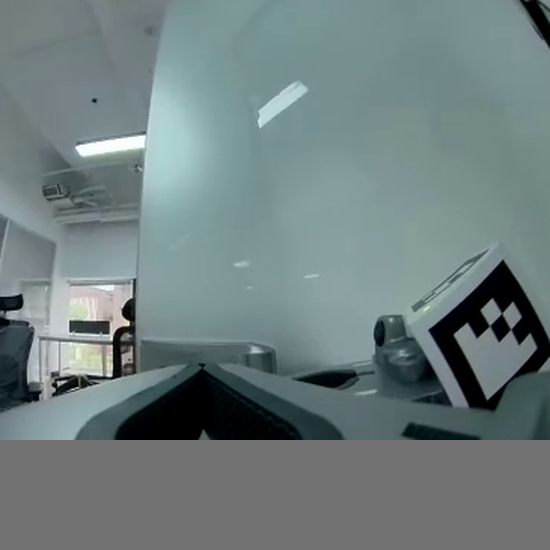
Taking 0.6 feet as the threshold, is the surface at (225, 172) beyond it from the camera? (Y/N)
Y

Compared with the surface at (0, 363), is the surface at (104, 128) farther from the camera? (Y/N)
Y

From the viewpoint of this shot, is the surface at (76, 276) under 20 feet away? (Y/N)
Y

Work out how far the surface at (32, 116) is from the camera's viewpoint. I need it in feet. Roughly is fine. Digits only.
6

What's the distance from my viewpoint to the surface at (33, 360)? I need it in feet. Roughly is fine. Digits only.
6

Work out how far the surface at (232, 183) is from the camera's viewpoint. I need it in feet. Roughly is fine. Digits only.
1

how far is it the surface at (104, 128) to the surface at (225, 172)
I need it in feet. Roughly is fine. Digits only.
12

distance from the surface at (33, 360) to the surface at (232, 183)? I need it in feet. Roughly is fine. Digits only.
14

